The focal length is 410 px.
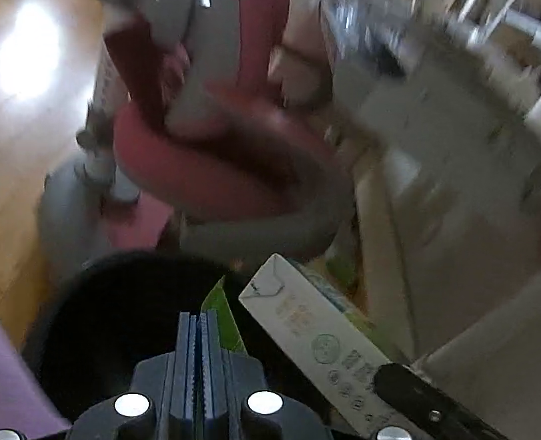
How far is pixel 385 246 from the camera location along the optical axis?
3.412ft

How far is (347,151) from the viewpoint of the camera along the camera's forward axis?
146.1 centimetres

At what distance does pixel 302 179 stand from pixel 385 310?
0.49 meters

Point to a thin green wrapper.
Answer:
[227,318]

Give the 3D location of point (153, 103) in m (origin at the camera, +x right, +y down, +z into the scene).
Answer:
(-0.167, -0.170, 0.563)

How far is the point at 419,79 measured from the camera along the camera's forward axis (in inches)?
14.85

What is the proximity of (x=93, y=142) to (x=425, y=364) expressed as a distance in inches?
26.96

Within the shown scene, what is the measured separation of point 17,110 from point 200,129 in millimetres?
812

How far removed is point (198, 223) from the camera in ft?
1.86

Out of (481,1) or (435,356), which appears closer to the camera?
(435,356)

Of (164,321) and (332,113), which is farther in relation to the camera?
(332,113)

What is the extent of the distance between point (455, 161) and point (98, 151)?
1.979 ft

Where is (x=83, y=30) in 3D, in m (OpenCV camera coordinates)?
(-0.792, -0.848, 1.536)

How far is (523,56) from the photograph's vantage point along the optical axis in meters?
0.73

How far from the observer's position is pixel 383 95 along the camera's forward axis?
391mm

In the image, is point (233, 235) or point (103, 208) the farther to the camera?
point (103, 208)

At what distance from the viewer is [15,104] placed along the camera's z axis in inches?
39.77

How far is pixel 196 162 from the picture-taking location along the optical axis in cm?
56.4
